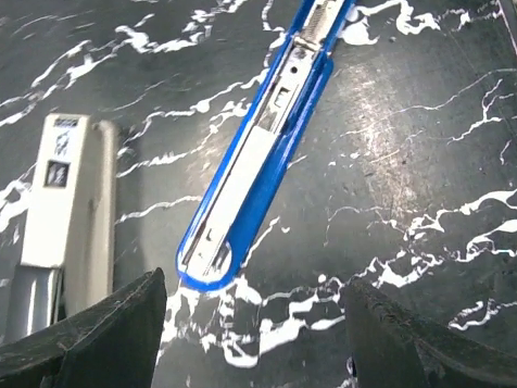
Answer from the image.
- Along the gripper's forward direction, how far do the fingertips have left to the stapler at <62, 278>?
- 1.4 in
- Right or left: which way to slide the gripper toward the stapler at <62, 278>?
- left
